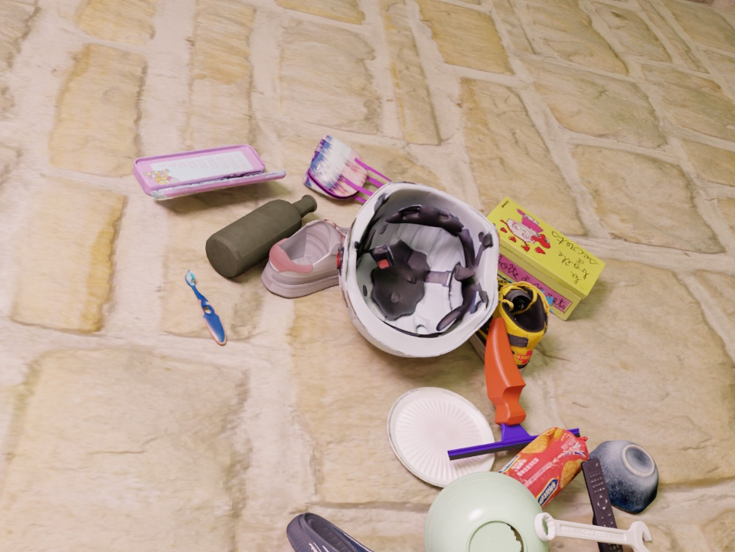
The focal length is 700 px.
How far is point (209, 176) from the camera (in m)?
1.12
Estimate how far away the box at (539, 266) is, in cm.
125.0
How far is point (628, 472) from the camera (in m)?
0.97
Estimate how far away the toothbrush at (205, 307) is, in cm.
98.4
